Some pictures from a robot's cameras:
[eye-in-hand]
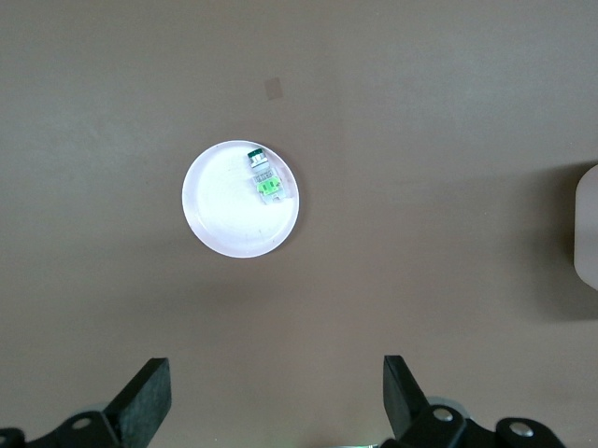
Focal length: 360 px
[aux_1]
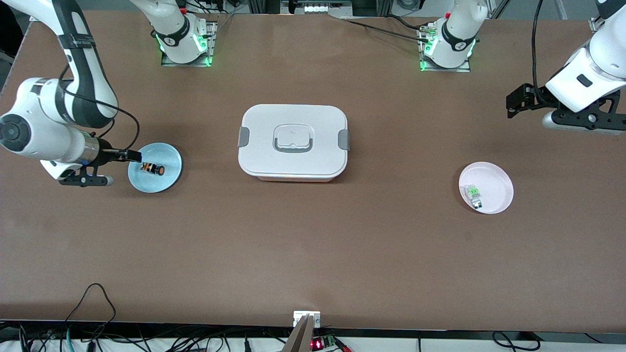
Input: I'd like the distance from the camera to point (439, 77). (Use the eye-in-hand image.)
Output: Around 529 millimetres
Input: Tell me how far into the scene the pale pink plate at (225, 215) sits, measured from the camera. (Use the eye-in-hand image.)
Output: Around 588 millimetres
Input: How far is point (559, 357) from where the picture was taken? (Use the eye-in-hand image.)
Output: Around 603 millimetres
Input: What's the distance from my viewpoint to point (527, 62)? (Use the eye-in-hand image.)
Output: Around 517 millimetres
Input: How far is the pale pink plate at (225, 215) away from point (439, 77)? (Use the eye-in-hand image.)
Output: Around 388 millimetres
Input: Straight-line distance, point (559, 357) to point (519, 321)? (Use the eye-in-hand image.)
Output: Around 97 millimetres
